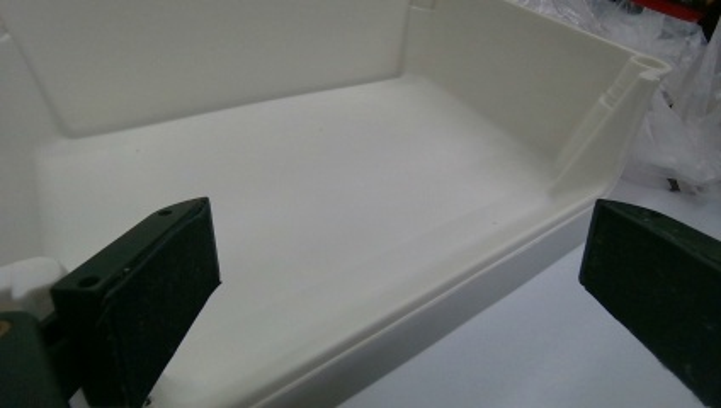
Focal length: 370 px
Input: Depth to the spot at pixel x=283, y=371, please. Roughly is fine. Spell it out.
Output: Eleven centimetres
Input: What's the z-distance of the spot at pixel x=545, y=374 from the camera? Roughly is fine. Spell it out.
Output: Fifteen centimetres
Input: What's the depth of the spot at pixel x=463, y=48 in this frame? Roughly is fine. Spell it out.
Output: Twenty-eight centimetres
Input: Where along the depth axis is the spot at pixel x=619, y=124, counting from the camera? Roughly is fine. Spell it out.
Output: Nineteen centimetres
